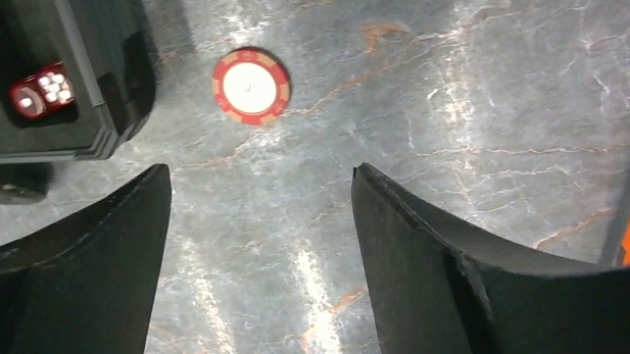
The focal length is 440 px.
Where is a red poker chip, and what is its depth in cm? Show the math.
Position in the image: (250, 77)
Endpoints: (223, 58), (279, 114)
Apparent size = √((279 - 223)² + (114 - 58)²) = 79 px
Real size ≈ 4.0 cm
Depth = focal length × real size / apparent size = 440 × 4.0 / 79 = 22.3 cm
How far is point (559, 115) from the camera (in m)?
0.187
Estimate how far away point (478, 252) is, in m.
0.074
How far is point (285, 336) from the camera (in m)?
0.297
